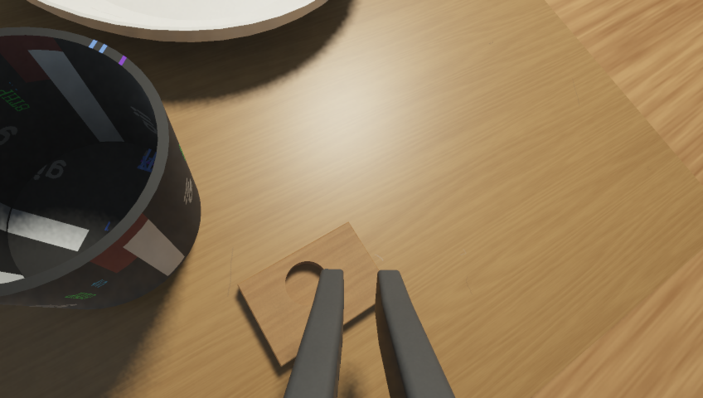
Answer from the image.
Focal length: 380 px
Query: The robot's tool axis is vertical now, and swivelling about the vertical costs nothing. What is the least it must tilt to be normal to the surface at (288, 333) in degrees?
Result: 0
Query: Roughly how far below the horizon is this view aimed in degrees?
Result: 67
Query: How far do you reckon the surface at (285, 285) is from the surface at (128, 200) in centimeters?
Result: 9
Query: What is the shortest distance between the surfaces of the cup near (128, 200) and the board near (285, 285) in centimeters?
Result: 3
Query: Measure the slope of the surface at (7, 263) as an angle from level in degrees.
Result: 87
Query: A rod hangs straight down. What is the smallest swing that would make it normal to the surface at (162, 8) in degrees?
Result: 0
